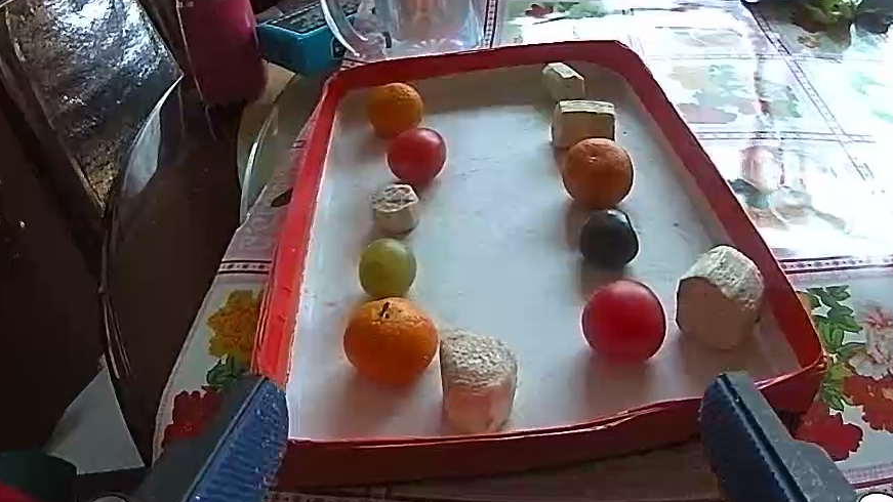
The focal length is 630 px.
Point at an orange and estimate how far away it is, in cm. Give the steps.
Location: (390, 341)
Opposite edges: (356, 307), (422, 372)
Apparent size = sqrt((422 - 356)^2 + (372 - 307)^2) = 93 px
Physical size ≈ 3.5 cm
Distance from the camera = focal length * physical size / apparent size = 630 * 3.5 / 93 = 23.7 cm
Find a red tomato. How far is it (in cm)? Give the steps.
Location: (623, 318)
Opposite edges: (581, 320), (665, 320)
Apparent size = 665 - 581 = 84 px
Physical size ≈ 3.2 cm
Distance from the camera = focal length * physical size / apparent size = 630 * 3.2 / 84 = 24.0 cm
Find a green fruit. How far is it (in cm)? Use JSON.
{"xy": [390, 262], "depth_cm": 26.9}
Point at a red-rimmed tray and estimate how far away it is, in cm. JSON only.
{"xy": [503, 272], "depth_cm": 28.9}
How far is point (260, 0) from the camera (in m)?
1.92
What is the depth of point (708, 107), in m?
0.40
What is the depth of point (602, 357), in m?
0.23
